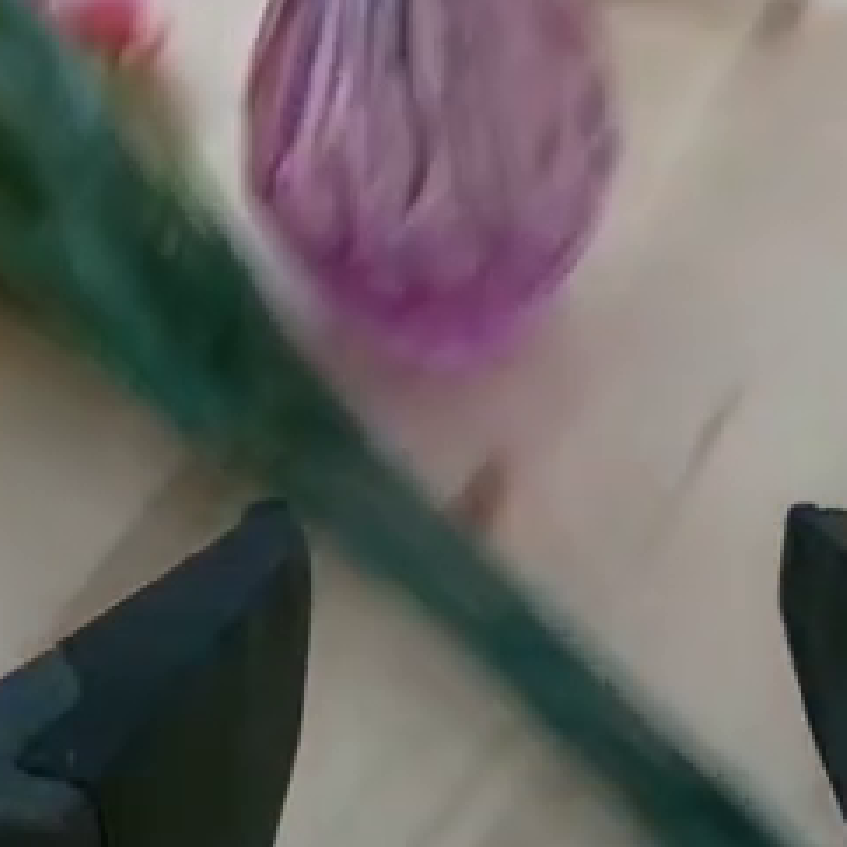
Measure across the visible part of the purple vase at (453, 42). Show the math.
Actual size: about 5.2 cm
Opposite edges: (257, 42), (600, 42)
Apparent size = 600 - 257 = 343 px
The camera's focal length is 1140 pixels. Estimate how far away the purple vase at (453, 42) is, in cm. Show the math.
Depth = focal length * actual size / apparent size = 1140 * 5.2 / 343 = 17.3 cm
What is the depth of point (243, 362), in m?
0.176
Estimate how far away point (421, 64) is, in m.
0.161
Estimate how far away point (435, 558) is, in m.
0.171
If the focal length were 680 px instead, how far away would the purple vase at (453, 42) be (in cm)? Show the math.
Depth = focal length * actual size / apparent size = 680 * 5.2 / 343 = 10.3 cm
